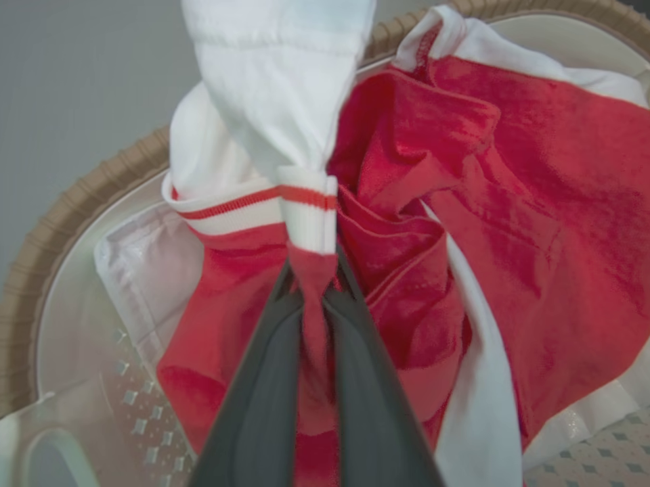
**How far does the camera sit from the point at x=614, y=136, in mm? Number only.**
149

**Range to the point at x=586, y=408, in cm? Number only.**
19.3

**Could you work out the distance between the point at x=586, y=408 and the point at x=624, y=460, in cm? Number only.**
3.2

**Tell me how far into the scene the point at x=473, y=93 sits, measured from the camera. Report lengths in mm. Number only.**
140

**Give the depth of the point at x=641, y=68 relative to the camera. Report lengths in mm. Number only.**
146

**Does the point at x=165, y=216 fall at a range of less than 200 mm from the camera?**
yes

